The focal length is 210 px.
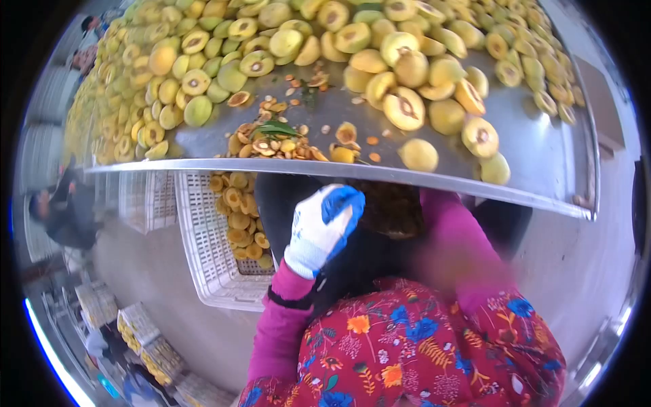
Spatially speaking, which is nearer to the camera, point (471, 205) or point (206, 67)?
point (206, 67)

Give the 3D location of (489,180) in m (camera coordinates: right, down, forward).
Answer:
(0.279, -0.049, 0.288)

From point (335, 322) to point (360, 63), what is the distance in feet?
1.277

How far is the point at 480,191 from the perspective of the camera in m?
0.275

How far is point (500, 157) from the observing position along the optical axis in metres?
0.274

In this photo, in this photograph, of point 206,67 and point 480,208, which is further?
point 480,208

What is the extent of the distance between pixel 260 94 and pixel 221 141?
0.429 ft

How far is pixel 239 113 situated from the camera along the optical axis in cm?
38.3

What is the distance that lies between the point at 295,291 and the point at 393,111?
0.294m

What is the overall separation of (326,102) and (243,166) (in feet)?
0.608

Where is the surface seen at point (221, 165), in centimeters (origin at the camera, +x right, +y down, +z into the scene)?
(-19.8, -7.5, 33.3)

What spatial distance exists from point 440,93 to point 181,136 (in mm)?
572

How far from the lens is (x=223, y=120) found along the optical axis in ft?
1.275

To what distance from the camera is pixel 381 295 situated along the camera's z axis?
0.915 ft

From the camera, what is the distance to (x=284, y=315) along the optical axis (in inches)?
9.90

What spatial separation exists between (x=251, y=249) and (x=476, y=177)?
80.1cm

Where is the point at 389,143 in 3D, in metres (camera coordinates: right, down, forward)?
(0.099, -0.109, 0.332)

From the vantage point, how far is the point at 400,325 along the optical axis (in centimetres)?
21.3

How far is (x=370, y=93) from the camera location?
0.292 m

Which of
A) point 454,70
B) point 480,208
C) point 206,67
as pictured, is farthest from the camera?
point 480,208

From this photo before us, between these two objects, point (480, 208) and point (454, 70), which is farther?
point (480, 208)

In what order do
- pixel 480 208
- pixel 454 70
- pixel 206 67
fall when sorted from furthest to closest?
pixel 480 208 > pixel 206 67 > pixel 454 70

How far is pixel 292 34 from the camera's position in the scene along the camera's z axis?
27.9 cm
